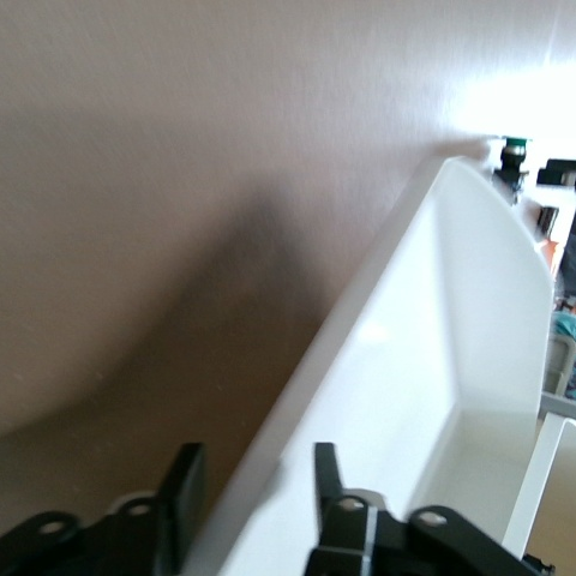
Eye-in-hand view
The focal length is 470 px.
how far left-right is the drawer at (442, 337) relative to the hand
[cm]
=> The horizontal offset in the image from the tool tip to the drawer at (442, 337) is 11.7 cm to the right.
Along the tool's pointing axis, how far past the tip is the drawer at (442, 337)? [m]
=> Ignoring sideways offset, the drawer at (442, 337) is ahead of the fingertips along the gripper's axis by 0.163 m.
